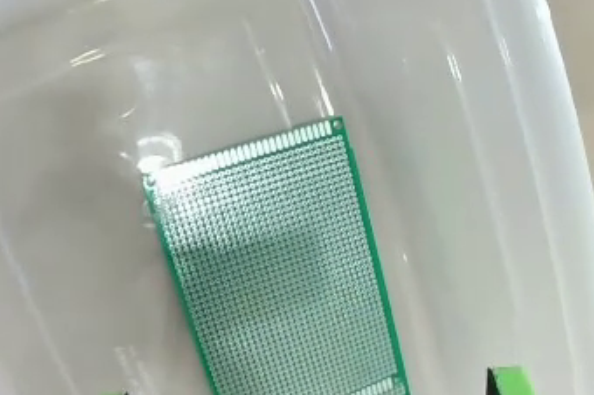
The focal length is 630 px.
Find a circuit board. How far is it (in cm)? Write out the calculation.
Location: (280, 291)
Edge pixels: (189, 327), (379, 263)
Apparent size = sqrt((379 - 189)**2 + (327 - 263)**2) = 200 px
Real size ~ 8.3 cm
Distance = focal length * real size / apparent size = 630 * 8.3 / 200 = 26.1 cm
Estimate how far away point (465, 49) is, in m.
0.181
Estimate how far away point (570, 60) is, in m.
0.282
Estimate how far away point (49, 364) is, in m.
0.229
